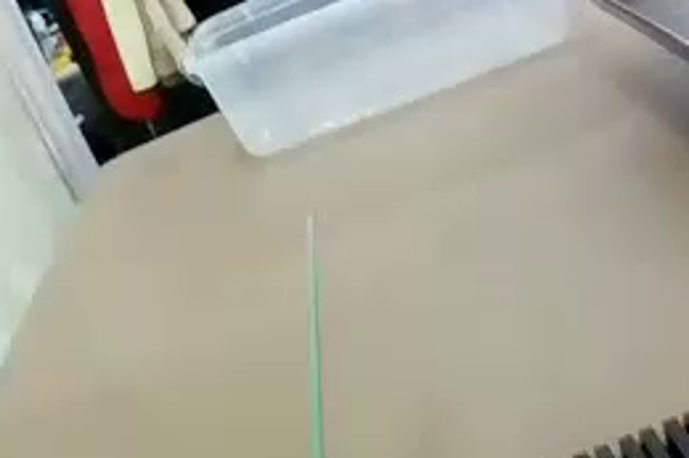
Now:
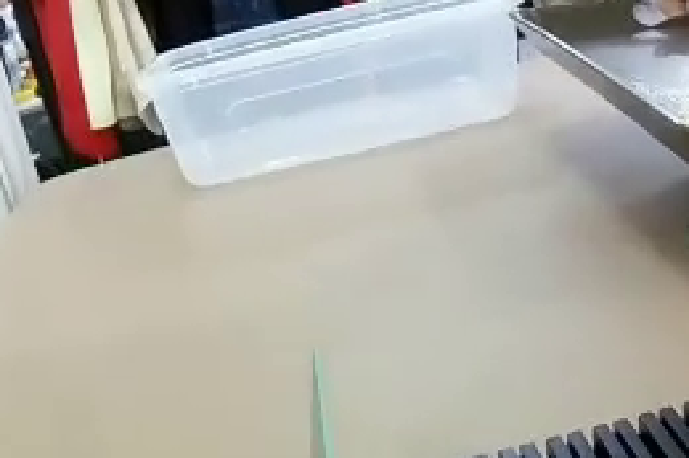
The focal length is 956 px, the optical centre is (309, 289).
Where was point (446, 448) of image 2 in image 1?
[567, 440]
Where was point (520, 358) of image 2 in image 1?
[619, 323]
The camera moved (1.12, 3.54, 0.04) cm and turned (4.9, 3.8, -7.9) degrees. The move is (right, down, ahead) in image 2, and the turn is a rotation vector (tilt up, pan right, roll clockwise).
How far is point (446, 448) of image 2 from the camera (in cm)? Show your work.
Same point in image 1: (567, 440)
Lens distortion: too large to triangulate
Depth ≈ 34.8 cm
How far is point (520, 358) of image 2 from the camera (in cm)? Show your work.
Same point in image 1: (619, 323)
Lens distortion: too large to triangulate
Depth ≈ 40.0 cm
